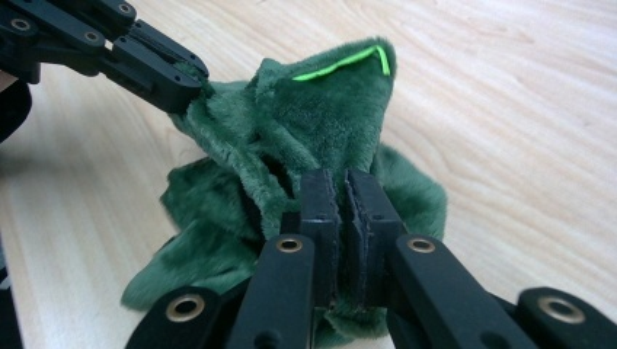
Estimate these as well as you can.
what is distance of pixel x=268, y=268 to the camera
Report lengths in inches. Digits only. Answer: 2.4
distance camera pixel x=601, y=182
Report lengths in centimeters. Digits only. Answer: 18.7
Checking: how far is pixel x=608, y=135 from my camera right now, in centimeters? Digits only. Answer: 20.5
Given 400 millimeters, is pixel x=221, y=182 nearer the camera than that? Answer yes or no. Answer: Yes.
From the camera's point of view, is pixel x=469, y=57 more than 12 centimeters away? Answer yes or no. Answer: Yes.
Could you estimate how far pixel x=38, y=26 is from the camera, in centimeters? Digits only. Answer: 12.4
